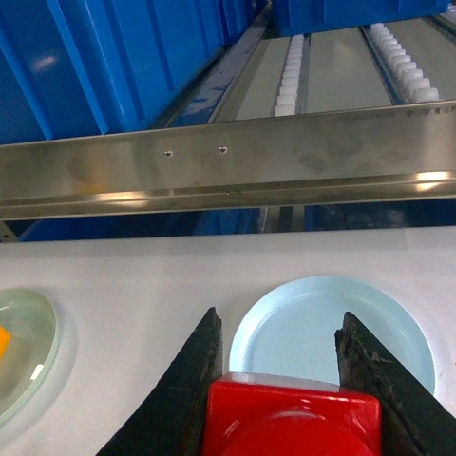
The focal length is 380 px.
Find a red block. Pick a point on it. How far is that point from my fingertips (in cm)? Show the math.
Where the fingertips would meet: pixel (277, 321), depth ≈ 10.1 cm
Red block: pixel (293, 419), depth ≈ 6.7 cm
Ahead = object depth − fingertip depth = 6.7 − 10.1 = -3.4 cm
Right of the fingertips ≈ 0.0 cm
Down from the fingertips ≈ 1.0 cm
Distance = √(ahead² + right² + down²) = √((-3.4)² + 0.0² + 1.0²) = 3.5 cm
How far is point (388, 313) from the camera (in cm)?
38.2
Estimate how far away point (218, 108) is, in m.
0.399
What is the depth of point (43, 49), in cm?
33.6
